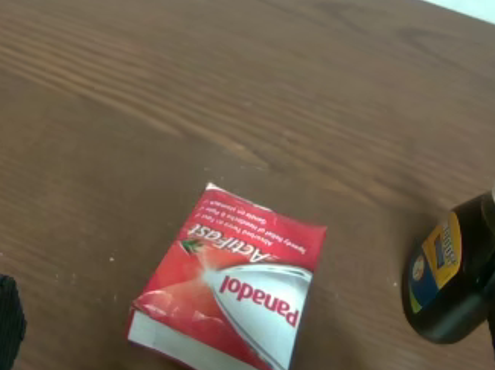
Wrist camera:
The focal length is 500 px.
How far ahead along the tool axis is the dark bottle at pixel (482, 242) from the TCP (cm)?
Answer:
10.6 centimeters
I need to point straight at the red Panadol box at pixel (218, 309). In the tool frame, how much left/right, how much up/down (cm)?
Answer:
left 1.1 centimeters, down 9.7 centimeters
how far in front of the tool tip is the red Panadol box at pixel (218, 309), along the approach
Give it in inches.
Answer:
3.4 inches
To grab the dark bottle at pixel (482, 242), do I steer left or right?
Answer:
right
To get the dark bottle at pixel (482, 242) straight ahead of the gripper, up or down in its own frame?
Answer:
down
